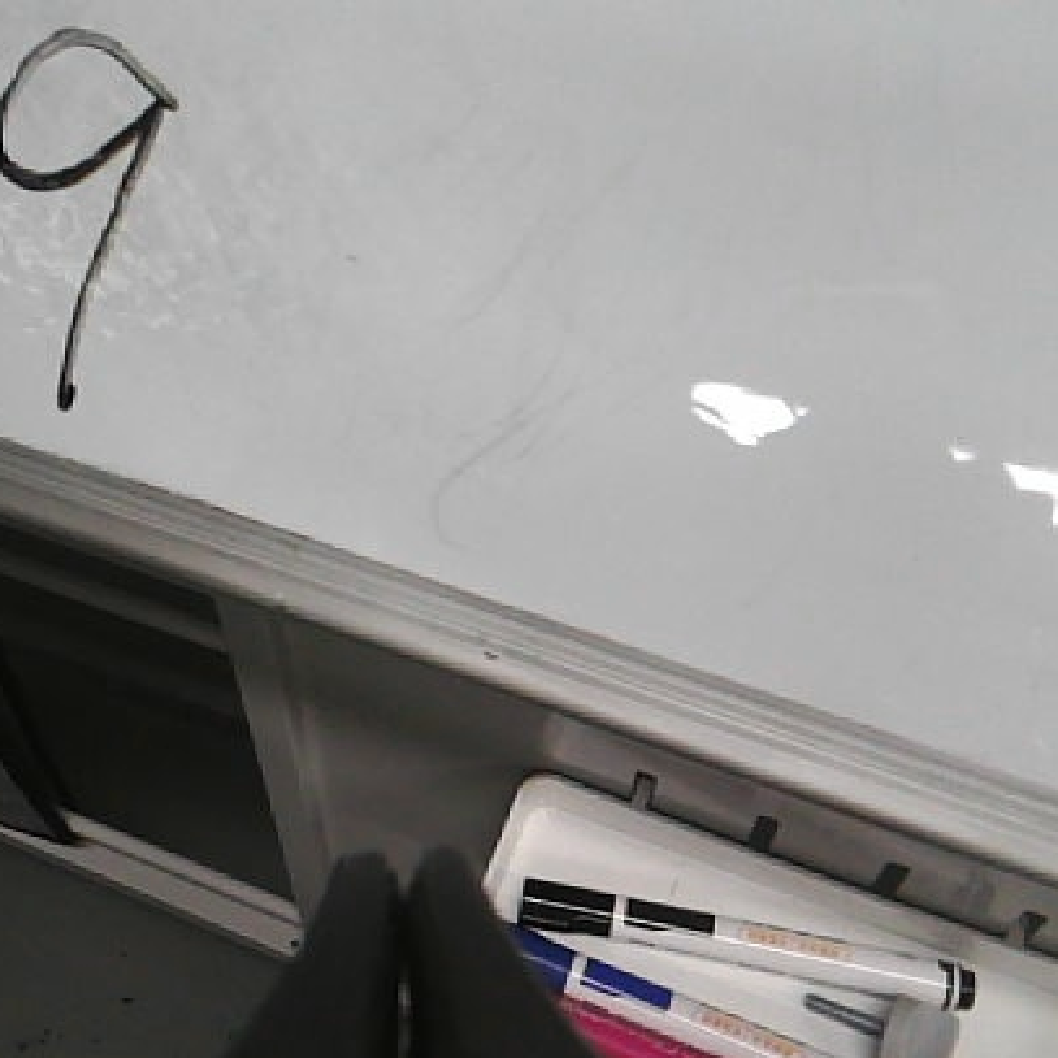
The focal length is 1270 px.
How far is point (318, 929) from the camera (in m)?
0.099
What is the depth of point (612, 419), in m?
0.287
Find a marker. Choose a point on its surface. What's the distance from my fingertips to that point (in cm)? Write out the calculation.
Where the fingertips would meet: at (415, 942), depth ≈ 11.7 cm
Marker: at (549, 908), depth ≈ 42.5 cm
Forward = object depth - fingertip depth = 42.5 - 11.7 = 30.8 cm
Right of the fingertips ≈ 4.7 cm
Down from the fingertips ≈ 7.2 cm
Straight-line distance = sqrt(forward^2 + right^2 + down^2) = sqrt(30.8^2 + 4.7^2 + 7.2^2) = 32.0 cm
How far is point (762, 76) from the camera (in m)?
0.263
